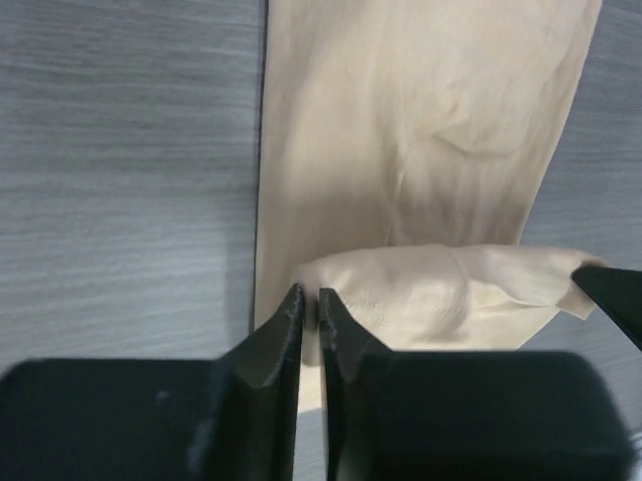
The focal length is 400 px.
Q1. Verify: TCP axis passes within 2.9 cm of the cloth at [415, 114]. Reply YES or NO.
A1. NO.

